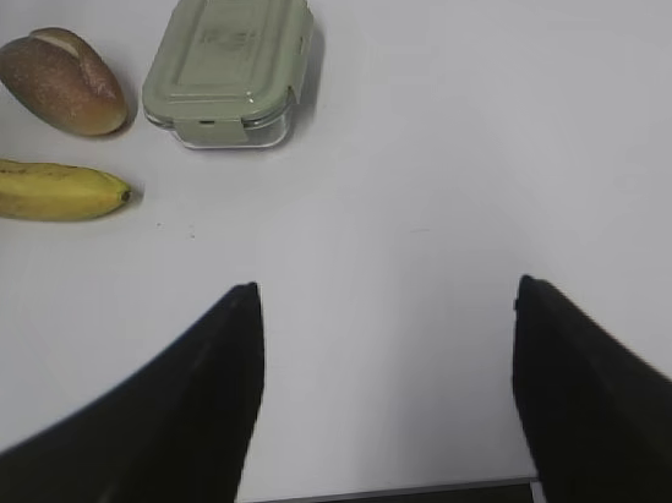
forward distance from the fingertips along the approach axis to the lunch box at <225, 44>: 13.3 inches
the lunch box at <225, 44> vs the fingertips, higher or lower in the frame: Higher
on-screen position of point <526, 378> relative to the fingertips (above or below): Below
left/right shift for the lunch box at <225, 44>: Left: 4.2 inches
